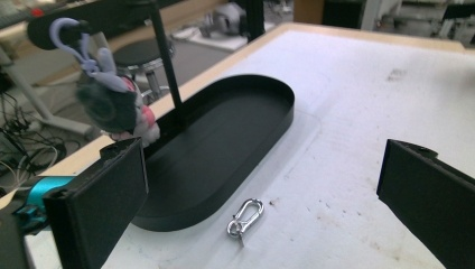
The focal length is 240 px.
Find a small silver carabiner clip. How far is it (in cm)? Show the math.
Location: (238, 226)
Edge pixels: (233, 236), (257, 199)
Size in the image = sqrt((257 - 233)^2 + (236 - 199)^2) = 44 px
Physical size: about 4.6 cm
Distance = focal length * physical size / size in the image = 240 * 4.6 / 44 = 25.1 cm
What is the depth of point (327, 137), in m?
0.332
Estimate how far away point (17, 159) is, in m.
1.315
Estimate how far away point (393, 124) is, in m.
0.339
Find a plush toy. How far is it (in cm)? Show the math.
Location: (109, 96)
Edge pixels: (78, 98), (115, 73)
Size in the image = sqrt((115 - 78)^2 + (98 - 73)^2) = 45 px
Physical size: about 4.1 cm
Distance = focal length * physical size / size in the image = 240 * 4.1 / 45 = 21.9 cm
